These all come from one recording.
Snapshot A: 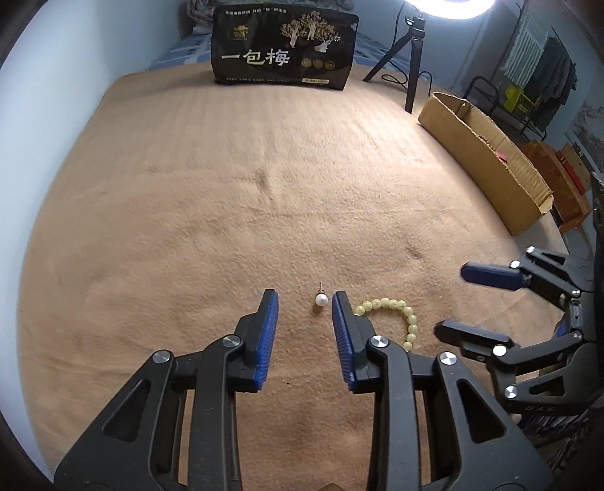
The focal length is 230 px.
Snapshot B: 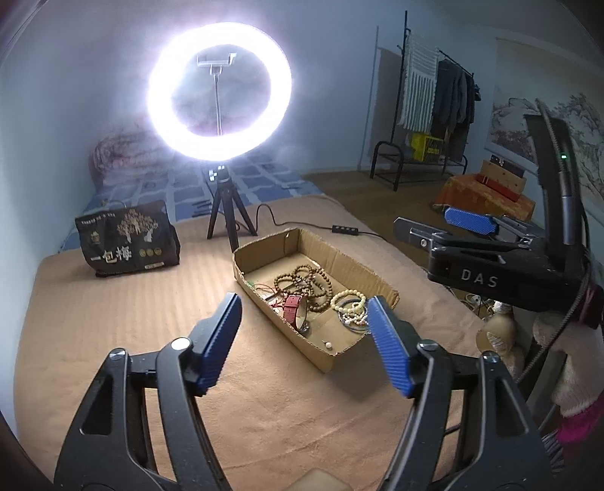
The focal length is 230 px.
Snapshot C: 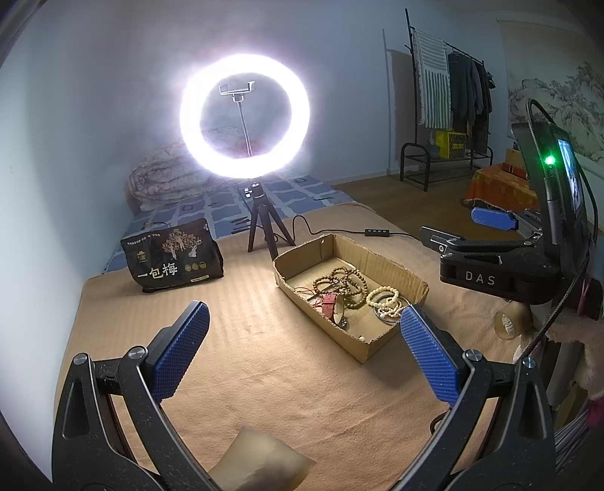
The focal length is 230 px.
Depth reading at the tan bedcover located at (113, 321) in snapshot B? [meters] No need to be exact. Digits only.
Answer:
0.30
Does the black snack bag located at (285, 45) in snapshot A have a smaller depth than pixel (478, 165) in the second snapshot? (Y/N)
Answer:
Y
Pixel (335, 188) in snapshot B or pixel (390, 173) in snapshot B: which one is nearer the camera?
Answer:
pixel (335, 188) in snapshot B
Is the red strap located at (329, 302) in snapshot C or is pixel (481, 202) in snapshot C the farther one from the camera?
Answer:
pixel (481, 202) in snapshot C
